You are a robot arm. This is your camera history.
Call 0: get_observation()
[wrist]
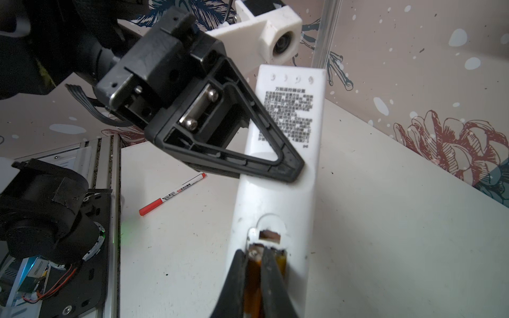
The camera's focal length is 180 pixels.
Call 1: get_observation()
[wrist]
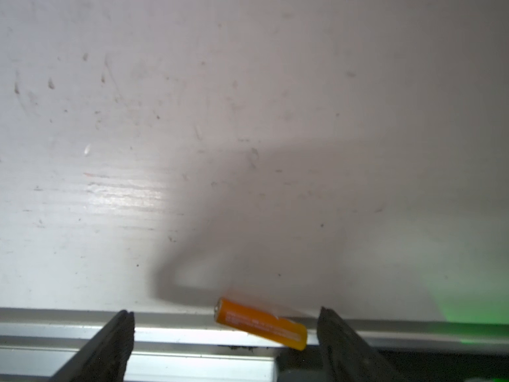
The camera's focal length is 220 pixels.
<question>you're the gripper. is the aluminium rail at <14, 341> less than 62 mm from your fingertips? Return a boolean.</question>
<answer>false</answer>
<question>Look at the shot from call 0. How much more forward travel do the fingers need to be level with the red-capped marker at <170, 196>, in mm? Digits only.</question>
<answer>236</answer>
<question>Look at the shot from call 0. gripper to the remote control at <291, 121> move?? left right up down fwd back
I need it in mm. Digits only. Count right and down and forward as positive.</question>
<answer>[27, -54, 53]</answer>
